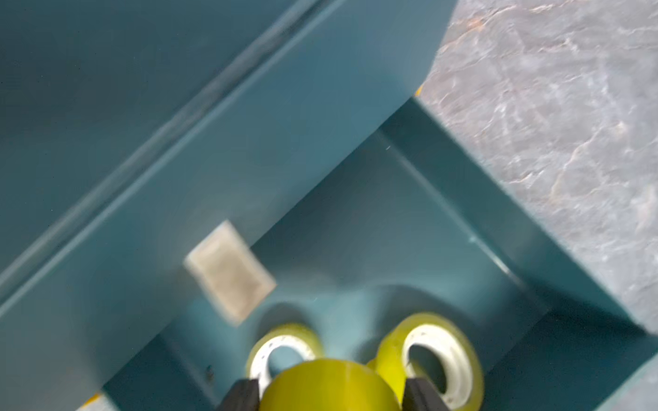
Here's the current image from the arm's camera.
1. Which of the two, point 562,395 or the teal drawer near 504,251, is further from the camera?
the teal drawer near 504,251
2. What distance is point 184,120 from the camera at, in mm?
53 mm
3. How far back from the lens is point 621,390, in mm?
111 mm
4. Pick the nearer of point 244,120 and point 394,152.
point 244,120
